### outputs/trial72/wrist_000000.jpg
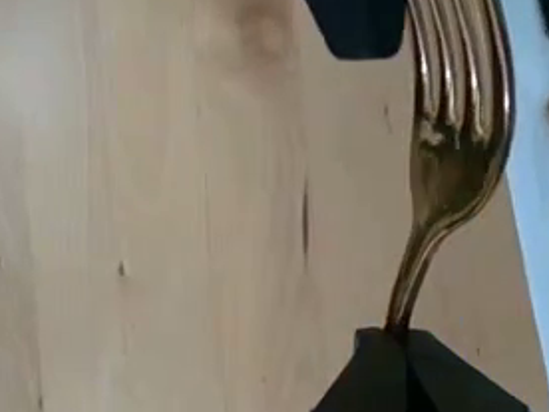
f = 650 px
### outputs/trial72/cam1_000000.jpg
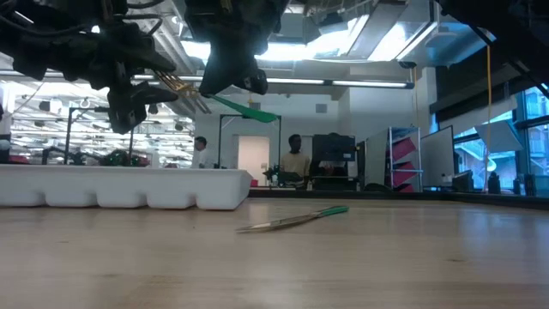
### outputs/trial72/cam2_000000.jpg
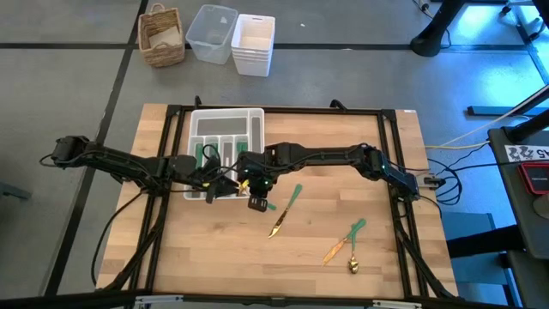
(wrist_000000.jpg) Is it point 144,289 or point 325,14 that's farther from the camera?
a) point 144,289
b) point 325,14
a)
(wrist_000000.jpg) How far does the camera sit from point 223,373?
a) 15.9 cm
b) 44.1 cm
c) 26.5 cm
c)
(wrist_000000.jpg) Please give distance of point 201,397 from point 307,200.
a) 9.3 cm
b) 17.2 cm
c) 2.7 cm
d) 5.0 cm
a)
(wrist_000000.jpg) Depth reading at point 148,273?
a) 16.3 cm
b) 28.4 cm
b)
